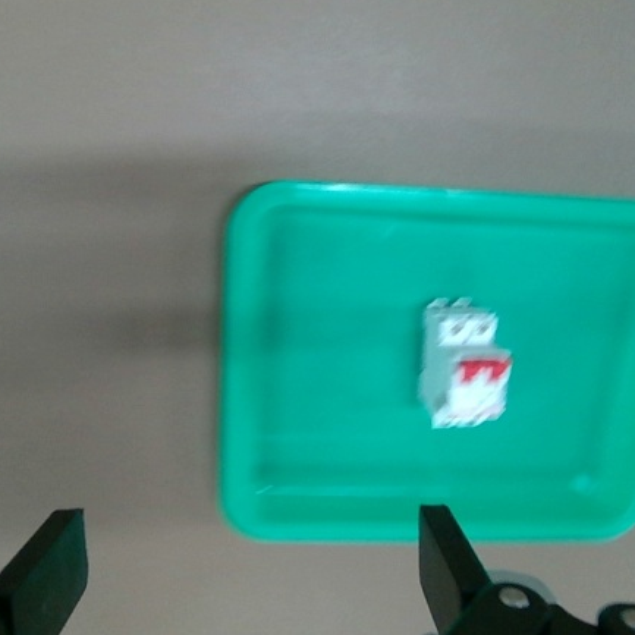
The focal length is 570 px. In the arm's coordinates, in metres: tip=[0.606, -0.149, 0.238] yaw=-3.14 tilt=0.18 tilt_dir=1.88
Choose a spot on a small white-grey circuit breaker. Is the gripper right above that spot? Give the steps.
Small white-grey circuit breaker: at (467, 370)
Going straight down, the gripper lands at: (251, 307)
Offset right in the picture ≈ 0.132 m
Offset up in the picture ≈ -0.031 m
Picture right, in the arm's axes = (cos(yaw), sin(yaw)) = (cos(-3.14), sin(-3.14)) = (-1.000, -0.002)
Picture up, in the arm's axes = (-sin(yaw), cos(yaw)) = (0.002, -1.000)
Move = offset right × picture right + offset up × picture up = 0.132 × (-1.000, -0.002) + (-0.031) × (0.002, -1.000) = (-0.132, 0.031) m
Goal = tip + move = (0.606, -0.149) + (-0.132, 0.031) = (0.474, -0.118) m
Distance to move = √((-0.132)² + 0.031²) = 0.136 m
Lined up (within 0.02 m)? 0.136 ≥ 0.02, so no
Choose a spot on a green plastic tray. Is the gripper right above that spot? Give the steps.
Green plastic tray: at (597, 286)
Going straight down, the gripper lands at: (251, 307)
Offset right in the picture ≈ 0.252 m
Offset up in the picture ≈ 0.002 m
Picture right, in the arm's axes = (cos(yaw), sin(yaw)) = (cos(-3.14), sin(-3.14)) = (-1.000, -0.002)
Picture up, in the arm's axes = (-sin(yaw), cos(yaw)) = (0.002, -1.000)
Move = offset right × picture right + offset up × picture up = 0.252 × (-1.000, -0.002) + 0.002 × (0.002, -1.000) = (-0.252, -0.003) m
Goal = tip + move = (0.606, -0.149) + (-0.252, -0.003) = (0.354, -0.152) m
Distance to move = √((-0.252)² + (-0.003)²) = 0.252 m
Lined up (within 0.02 m)? 0.252 ≥ 0.02, so no
